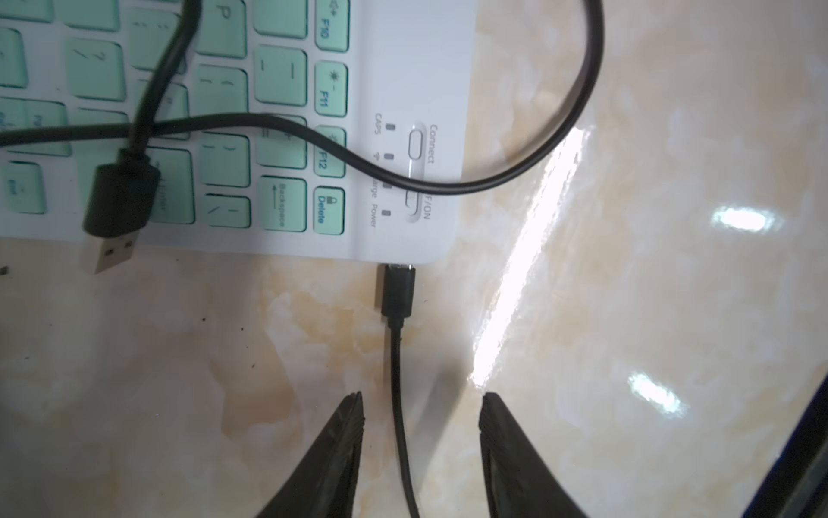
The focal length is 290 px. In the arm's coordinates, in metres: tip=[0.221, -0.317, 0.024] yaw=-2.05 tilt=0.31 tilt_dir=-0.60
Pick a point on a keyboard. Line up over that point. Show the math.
Keyboard: pixel (360, 69)
Where the gripper would land: (416, 386)
Offset right in the picture ≈ -0.017 m
Offset up in the picture ≈ 0.100 m
Picture right, in the arm's axes = (cos(yaw), sin(yaw)) = (cos(-2.05), sin(-2.05)) = (-0.461, -0.887)
Picture up, in the arm's axes = (-sin(yaw), cos(yaw)) = (0.887, -0.461)
Move = offset right × picture right + offset up × picture up = -0.017 × (-0.461, -0.887) + 0.100 × (0.887, -0.461) = (0.097, -0.031) m
Target = tip + move = (0.221, -0.317) + (0.097, -0.031) = (0.318, -0.348) m
Length of the move = √(0.097² + (-0.031)²) = 0.102 m
Lined up to begin with (within 0.02 m)? 0.102 ≥ 0.02, so no
